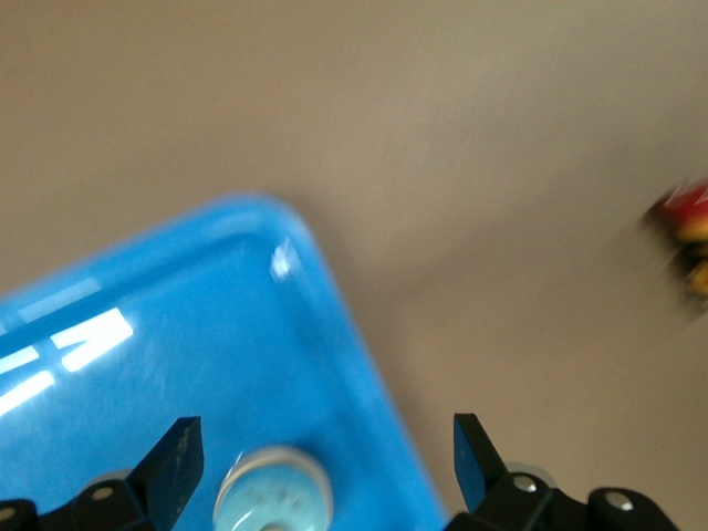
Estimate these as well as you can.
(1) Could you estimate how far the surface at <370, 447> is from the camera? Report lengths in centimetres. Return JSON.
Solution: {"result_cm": 23.9}
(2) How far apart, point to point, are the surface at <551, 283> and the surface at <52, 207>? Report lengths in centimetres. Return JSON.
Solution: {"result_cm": 29.0}
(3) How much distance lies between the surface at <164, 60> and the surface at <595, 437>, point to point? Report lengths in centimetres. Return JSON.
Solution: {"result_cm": 34.5}
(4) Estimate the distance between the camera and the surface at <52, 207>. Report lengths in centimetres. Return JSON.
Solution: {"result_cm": 22.8}
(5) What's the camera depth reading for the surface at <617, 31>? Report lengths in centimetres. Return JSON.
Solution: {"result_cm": 26.3}
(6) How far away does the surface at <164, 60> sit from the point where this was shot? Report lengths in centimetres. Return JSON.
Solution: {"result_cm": 23.2}
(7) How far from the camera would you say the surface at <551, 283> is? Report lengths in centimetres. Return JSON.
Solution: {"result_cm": 26.5}
